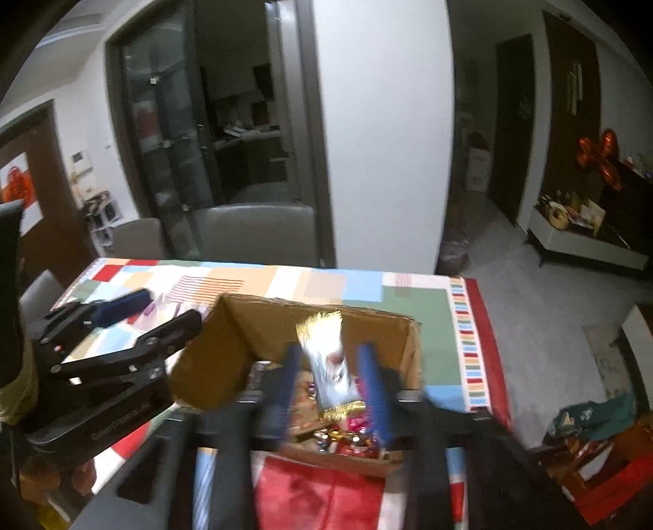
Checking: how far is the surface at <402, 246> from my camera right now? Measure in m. 1.376 m
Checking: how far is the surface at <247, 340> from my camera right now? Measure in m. 0.348 m
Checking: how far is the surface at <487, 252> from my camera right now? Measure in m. 1.792 m
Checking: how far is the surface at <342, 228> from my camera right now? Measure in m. 1.384 m
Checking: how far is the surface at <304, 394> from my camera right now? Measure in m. 0.306 m
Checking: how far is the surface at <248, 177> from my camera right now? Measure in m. 3.292 m
